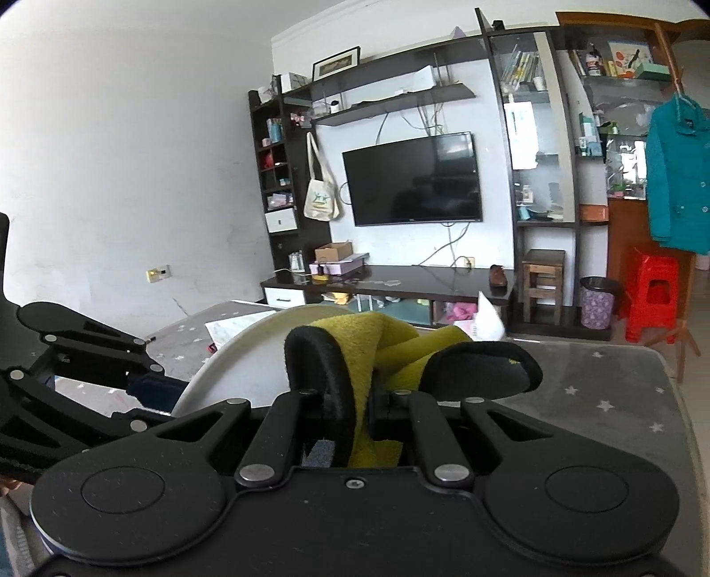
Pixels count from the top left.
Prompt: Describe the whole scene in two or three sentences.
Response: A black gripper holds a yellow cloth with dark edging next to a pale plate, above a table with a grey, star-patterned cover. Behind it is a living room with a wall-mounted screen, dark shelving and a low cabinet. On the right, a teal garment hangs near some red plastic stools.

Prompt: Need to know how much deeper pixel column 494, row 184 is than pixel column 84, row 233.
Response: Looks like 52 cm.

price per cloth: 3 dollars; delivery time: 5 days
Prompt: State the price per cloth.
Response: 3 dollars

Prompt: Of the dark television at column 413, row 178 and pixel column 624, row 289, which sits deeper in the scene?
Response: Farther: the dark television at column 413, row 178

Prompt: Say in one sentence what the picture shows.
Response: A robotic gripper holds a yellow cloth by a pale plate over a table in a living room.

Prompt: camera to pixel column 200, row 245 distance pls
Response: It's 222 cm away.

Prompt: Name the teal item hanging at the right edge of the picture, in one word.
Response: Shirt

